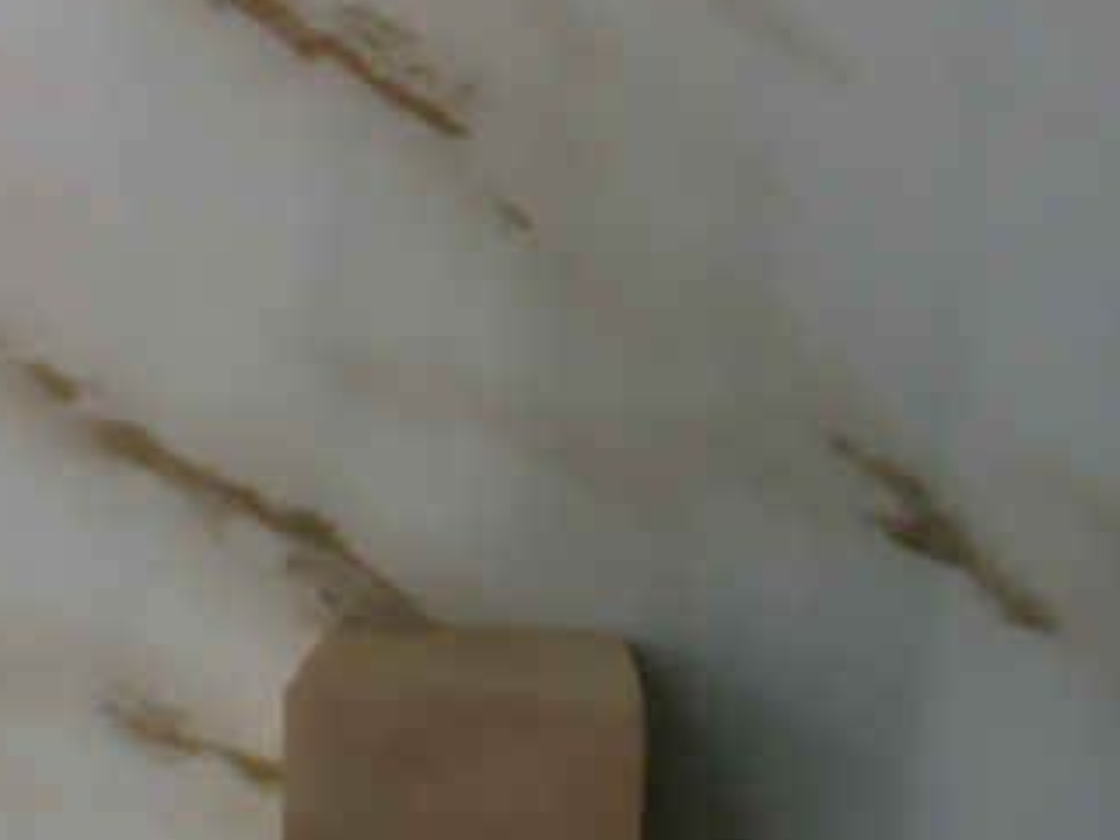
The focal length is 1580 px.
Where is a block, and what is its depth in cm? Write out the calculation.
Location: (463, 754)
Opposite edges: (285, 775), (642, 775)
Size in pixels = 642 - 285 = 357 px
Actual size ~ 5.8 cm
Depth = focal length * actual size / size in pixels = 1580 * 5.8 / 357 = 25.7 cm
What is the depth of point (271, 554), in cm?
31.4
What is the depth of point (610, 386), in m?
0.310
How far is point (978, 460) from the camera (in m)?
0.309
